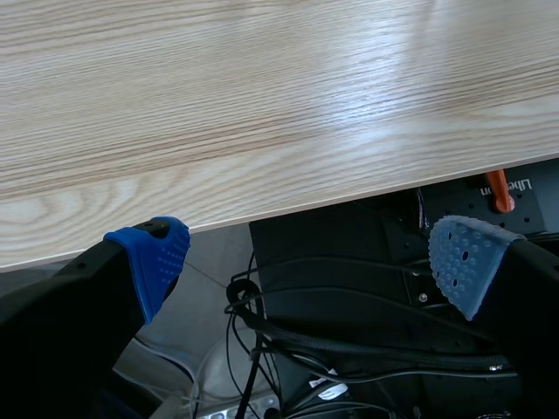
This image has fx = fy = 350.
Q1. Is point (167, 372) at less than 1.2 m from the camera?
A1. yep

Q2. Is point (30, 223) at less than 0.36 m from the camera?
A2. yep

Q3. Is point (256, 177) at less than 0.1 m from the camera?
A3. nope

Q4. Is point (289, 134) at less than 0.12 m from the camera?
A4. nope

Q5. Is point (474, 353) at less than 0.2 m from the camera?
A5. nope

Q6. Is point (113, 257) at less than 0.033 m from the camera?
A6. nope

